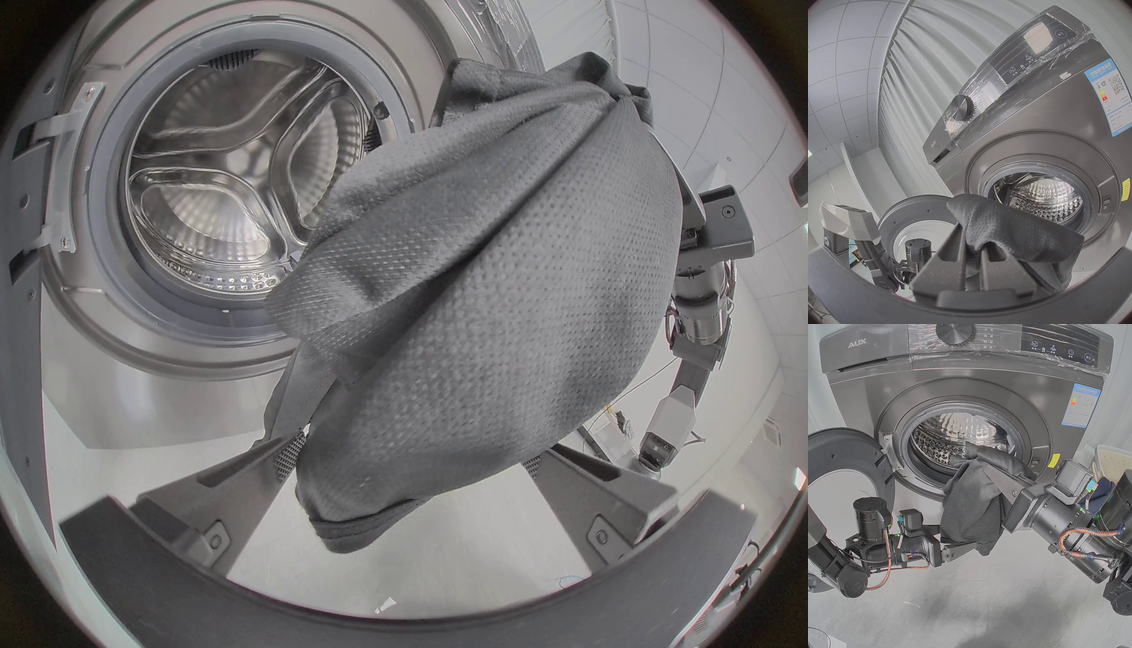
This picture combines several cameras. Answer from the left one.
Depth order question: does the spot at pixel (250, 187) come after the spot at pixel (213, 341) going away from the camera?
yes
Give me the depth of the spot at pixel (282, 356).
0.290 meters
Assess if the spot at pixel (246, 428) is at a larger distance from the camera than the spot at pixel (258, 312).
yes
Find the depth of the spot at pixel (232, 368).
0.244 meters
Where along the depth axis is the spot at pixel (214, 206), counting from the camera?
0.303 meters
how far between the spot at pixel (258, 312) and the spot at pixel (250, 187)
0.271 meters
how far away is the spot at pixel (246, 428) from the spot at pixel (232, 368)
0.206 meters
